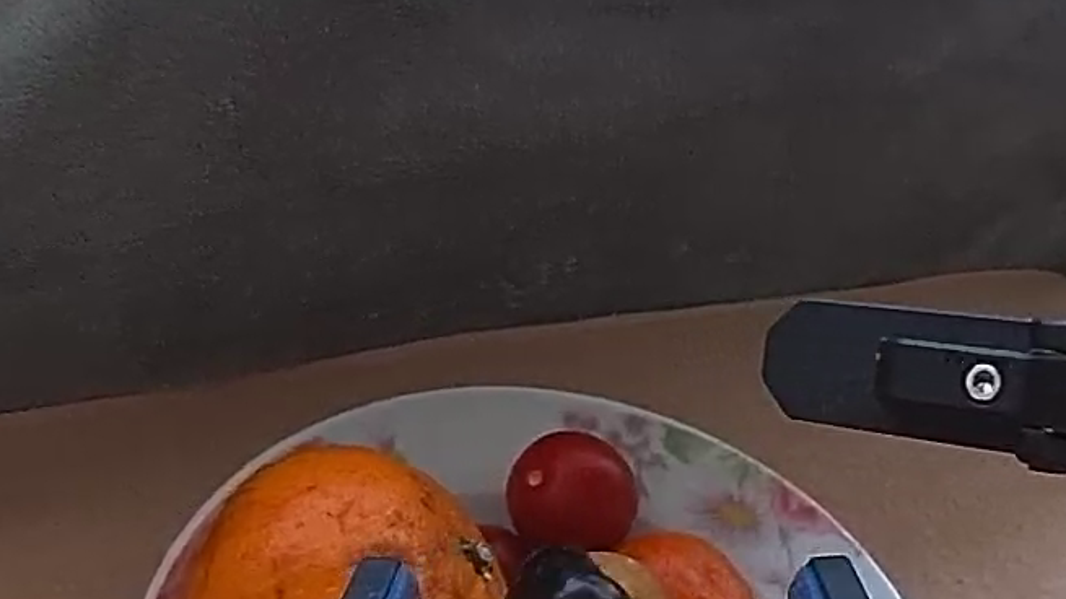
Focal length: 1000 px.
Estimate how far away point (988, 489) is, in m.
0.319
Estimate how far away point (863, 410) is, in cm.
14.3
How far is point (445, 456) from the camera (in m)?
0.251
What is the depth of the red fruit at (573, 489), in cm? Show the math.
Real span ~ 3.1 cm
Edge pixels: (506, 489), (638, 489)
Span in pixels = 638 - 506 = 132 px
Distance = focal length * real span / span in pixels = 1000 * 3.1 / 132 = 23.5 cm
